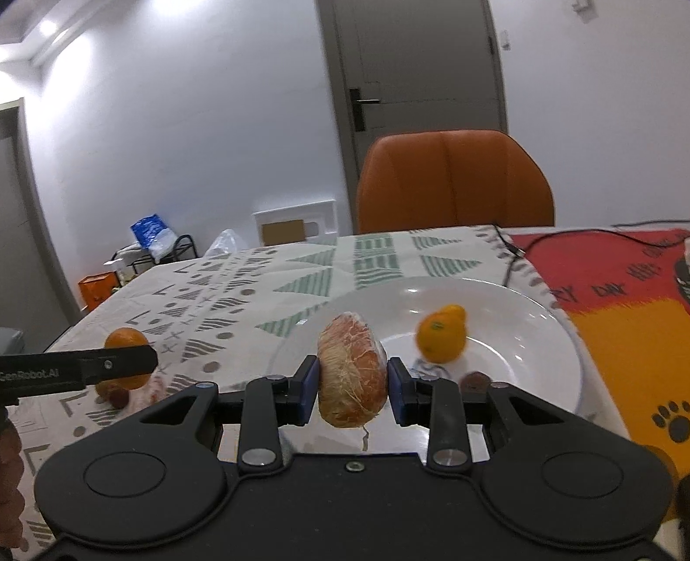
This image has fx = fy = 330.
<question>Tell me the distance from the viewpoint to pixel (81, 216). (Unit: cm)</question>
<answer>191.7 cm.</answer>
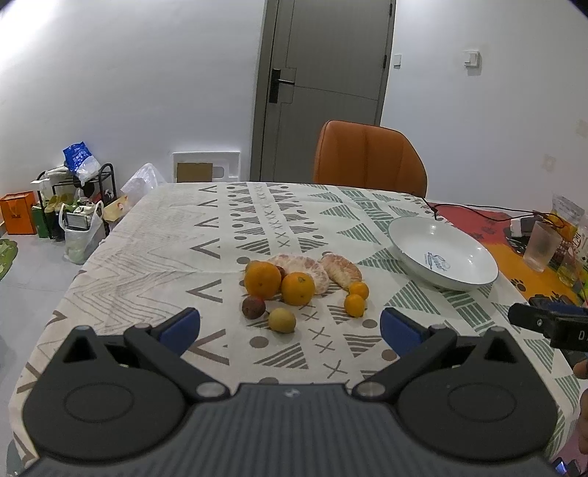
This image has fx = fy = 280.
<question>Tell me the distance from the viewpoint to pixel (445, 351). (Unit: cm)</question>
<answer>7.5 cm.</answer>
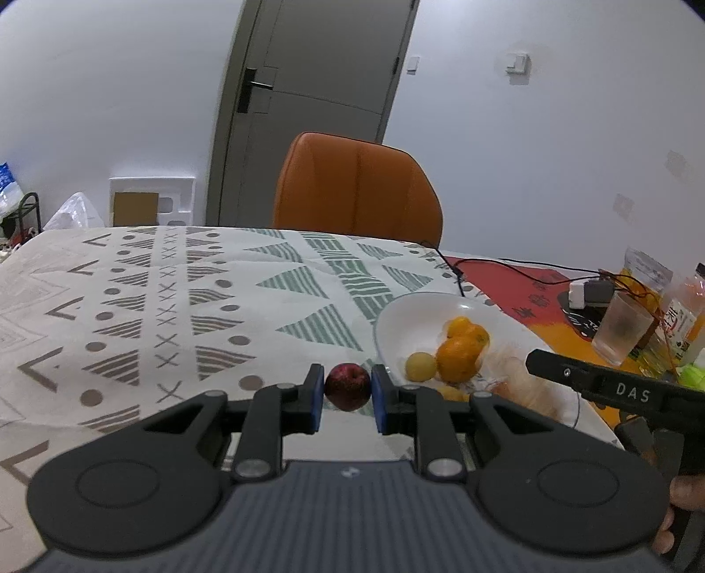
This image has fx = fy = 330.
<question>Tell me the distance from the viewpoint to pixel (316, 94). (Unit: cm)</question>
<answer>145.4 cm.</answer>
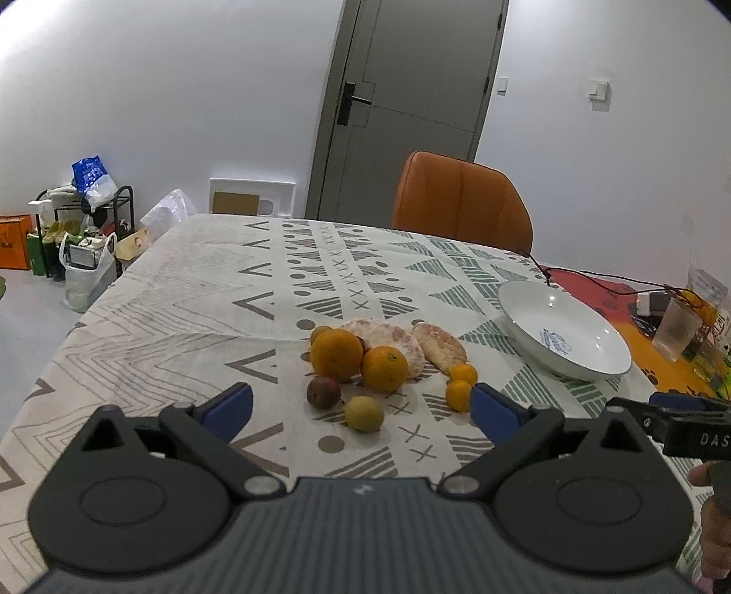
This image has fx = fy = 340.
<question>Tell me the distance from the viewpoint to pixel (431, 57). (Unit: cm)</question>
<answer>145.2 cm.</answer>
